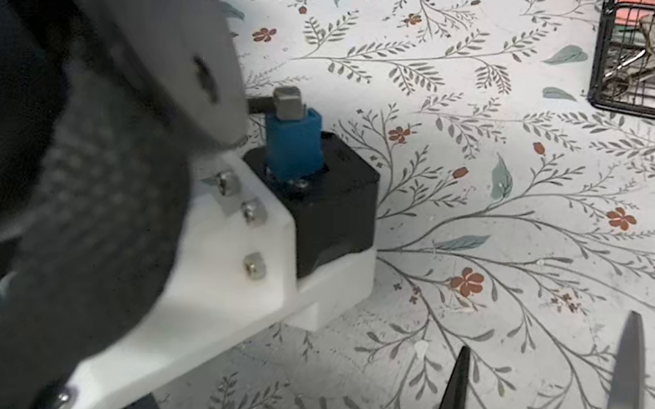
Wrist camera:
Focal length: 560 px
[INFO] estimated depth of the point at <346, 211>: 16.2 centimetres
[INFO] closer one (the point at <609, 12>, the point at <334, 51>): the point at <609, 12>
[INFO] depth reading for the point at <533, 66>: 36.0 centimetres
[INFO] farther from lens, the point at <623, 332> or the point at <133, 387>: the point at <623, 332>
